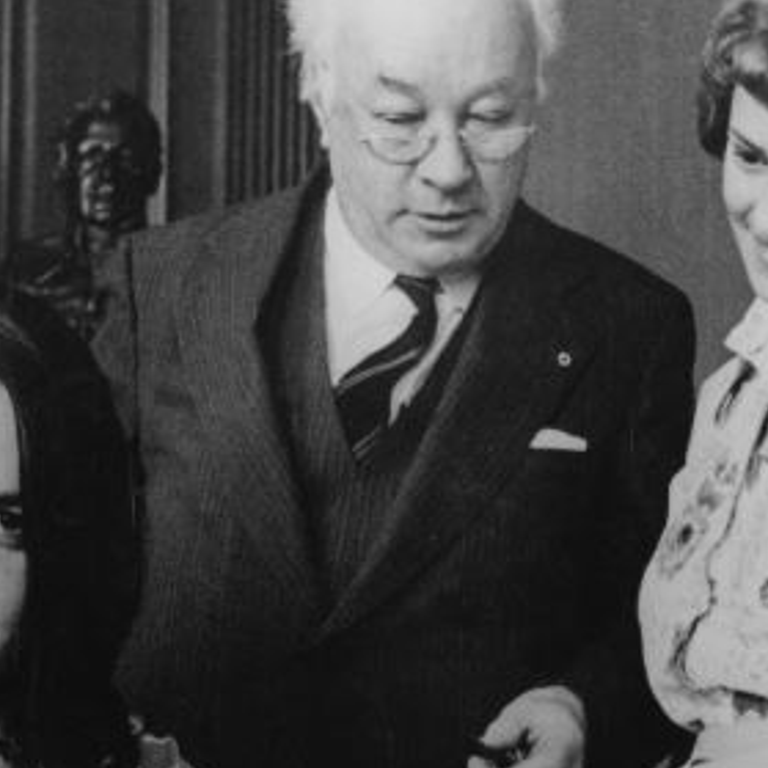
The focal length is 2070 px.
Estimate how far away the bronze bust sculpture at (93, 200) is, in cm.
173.5
